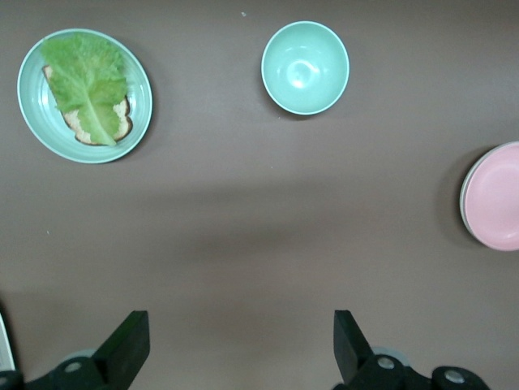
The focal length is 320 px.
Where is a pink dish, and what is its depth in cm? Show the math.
Pixel: (495, 197)
Edges: (488, 151), (488, 247)
Size in pixels = 247 - 151 = 96 px
True size ~ 18.1 cm
Distance from the camera = focal length * true size / size in pixels = 320 * 18.1 / 96 = 60.3 cm
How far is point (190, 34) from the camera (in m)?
0.502
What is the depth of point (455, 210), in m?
0.595
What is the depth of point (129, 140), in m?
0.516
